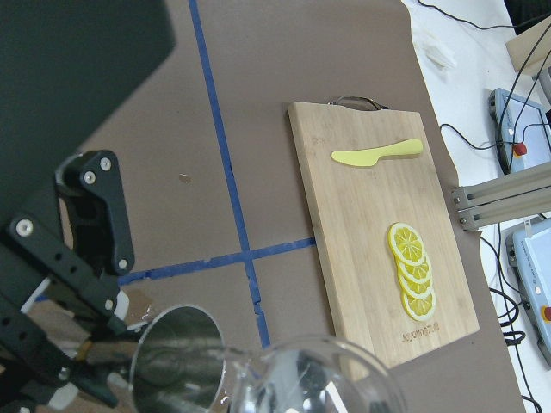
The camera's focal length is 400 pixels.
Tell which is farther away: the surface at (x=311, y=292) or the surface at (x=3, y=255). the surface at (x=311, y=292)
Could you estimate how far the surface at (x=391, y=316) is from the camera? 47.5 centimetres
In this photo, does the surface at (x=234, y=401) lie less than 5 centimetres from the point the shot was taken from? no
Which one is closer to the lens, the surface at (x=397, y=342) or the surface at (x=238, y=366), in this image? the surface at (x=238, y=366)
